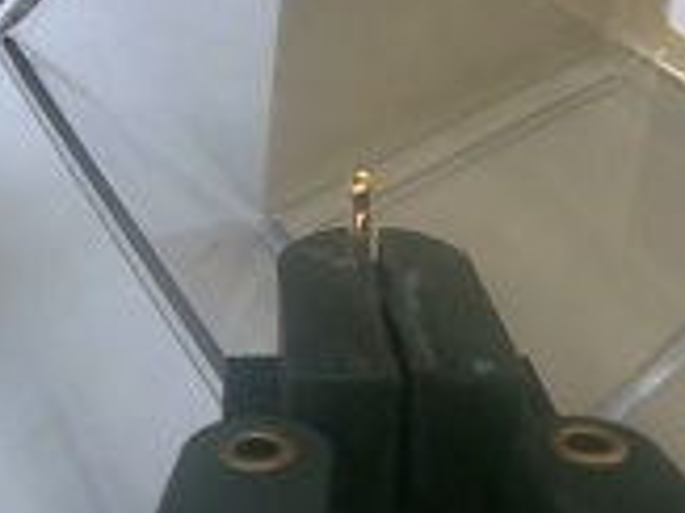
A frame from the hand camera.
- how far away is the spot at (430, 262) from the camera in this shot
I need it in centimetres. Reply in plain English.
- Somewhere near 11.5 cm.
- Find the distance between the spot at (329, 452) and the camera. I need it in centimetres. Reply in plain English.
- Roughly 7.6 cm from the viewpoint.
- camera to the spot at (279, 397) distance pls
I need it in centimetres. Reply in plain English.
- Roughly 8.7 cm from the viewpoint.
- From the spot at (388, 103), how far is the spot at (329, 452)? I need it in centimetres. Reply in plain English.
- Somewhere around 17.0 cm.
